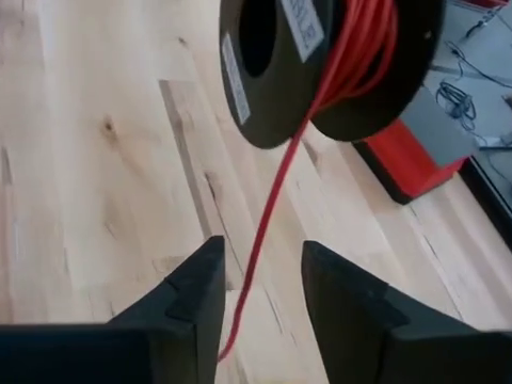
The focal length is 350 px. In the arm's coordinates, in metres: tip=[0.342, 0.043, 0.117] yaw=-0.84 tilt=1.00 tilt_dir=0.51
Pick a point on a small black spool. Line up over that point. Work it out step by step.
Small black spool: pixel (280, 79)
Going straight down, the gripper lands at: (182, 337)
Error right in the image ~ -0.010 m (measured parallel to the ground, though from here the point appears right of the landing spot)
Error up in the image ~ 0.033 m
Image right, in the arm's axes = (cos(yaw), sin(yaw)) = (cos(-0.84), sin(-0.84)) = (0.667, -0.745)
Image up, in the arm's axes = (-sin(yaw), cos(yaw)) = (0.745, 0.667)
Move = error right * image right + error up * image up = -0.010 * (0.667, -0.745) + 0.033 * (0.745, 0.667) = (0.018, 0.029) m
Target = tip + move = (0.342, 0.043) + (0.018, 0.029) = (0.360, 0.072) m
Distance to move = sqrt(0.018**2 + 0.029**2) = 0.034 m
Lined up before moving (within 0.02 m)? 0.034 >= 0.02, so no
